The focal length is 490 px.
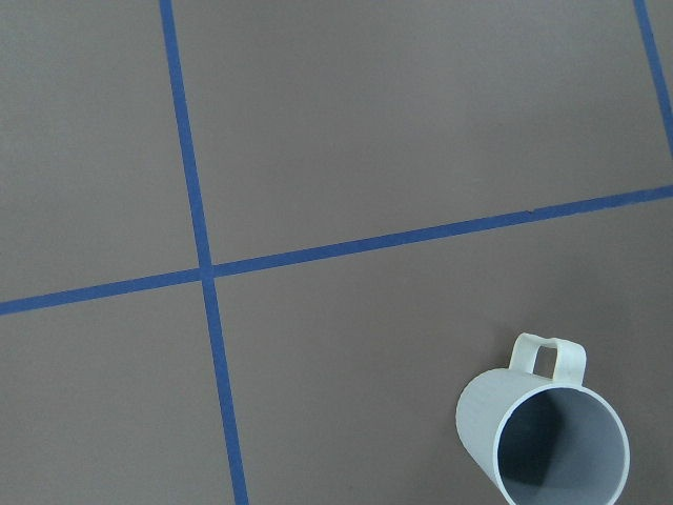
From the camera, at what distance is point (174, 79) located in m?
0.40

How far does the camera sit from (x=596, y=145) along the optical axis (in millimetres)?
405

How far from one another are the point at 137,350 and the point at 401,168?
0.25 m

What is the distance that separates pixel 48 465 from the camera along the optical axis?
1.210 ft

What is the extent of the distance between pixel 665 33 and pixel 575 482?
0.38m

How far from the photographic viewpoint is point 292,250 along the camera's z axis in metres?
0.39

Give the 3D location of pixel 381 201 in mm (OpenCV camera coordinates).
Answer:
(36, -44, 396)

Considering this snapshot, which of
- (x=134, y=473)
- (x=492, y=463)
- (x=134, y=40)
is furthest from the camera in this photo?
(x=134, y=40)

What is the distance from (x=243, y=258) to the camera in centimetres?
38.8

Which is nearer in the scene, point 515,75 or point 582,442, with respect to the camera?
point 582,442

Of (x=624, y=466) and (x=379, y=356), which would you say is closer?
(x=624, y=466)

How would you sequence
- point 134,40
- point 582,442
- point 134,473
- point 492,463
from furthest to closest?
point 134,40 > point 134,473 > point 582,442 > point 492,463

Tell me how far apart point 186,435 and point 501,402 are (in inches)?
9.15

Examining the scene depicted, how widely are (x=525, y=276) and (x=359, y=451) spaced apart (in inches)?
7.51

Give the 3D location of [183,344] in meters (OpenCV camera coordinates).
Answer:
(-0.119, 0.069, 0.380)

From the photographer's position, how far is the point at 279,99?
40.2 cm

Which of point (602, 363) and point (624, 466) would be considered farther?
point (602, 363)

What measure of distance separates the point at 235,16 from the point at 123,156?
0.487 ft

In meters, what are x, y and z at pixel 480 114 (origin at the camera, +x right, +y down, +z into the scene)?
(0.118, -0.117, 0.405)

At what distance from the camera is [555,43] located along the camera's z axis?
413 millimetres

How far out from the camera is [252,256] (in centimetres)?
38.9

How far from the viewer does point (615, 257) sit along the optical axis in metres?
0.40

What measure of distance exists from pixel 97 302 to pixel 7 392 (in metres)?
0.10
